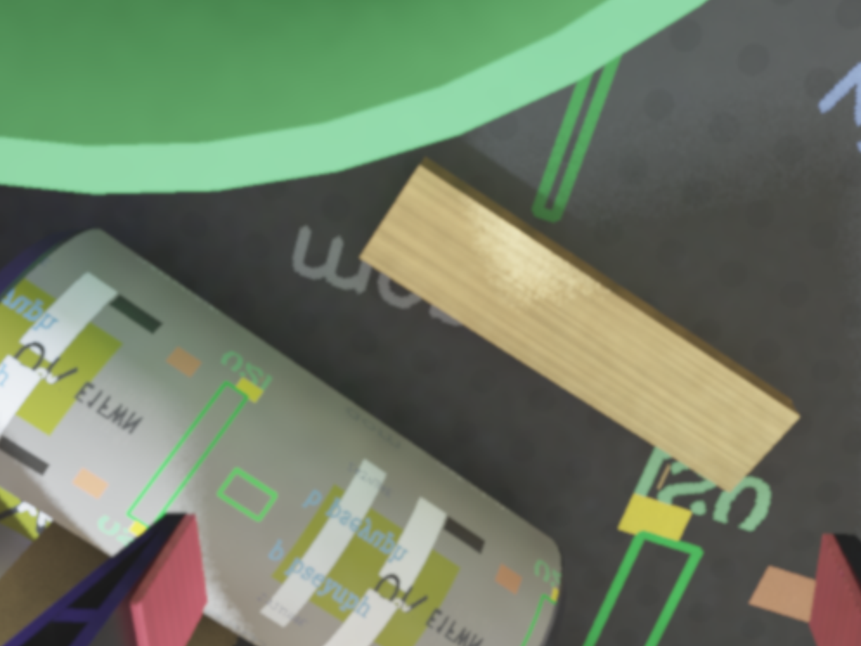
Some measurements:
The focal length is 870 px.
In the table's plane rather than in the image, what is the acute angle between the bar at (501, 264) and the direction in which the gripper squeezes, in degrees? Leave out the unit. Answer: 34
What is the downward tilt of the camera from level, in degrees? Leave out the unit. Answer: 66
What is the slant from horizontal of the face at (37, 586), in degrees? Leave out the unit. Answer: 90
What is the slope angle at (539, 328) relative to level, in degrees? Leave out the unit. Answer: 0
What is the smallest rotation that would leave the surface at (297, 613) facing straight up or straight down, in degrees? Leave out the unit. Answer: 2
